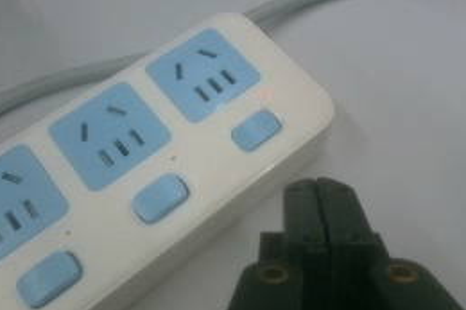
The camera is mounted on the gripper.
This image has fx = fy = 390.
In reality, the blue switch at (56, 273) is 1.2 cm wide.
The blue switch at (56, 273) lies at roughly 12.0 cm from the camera.
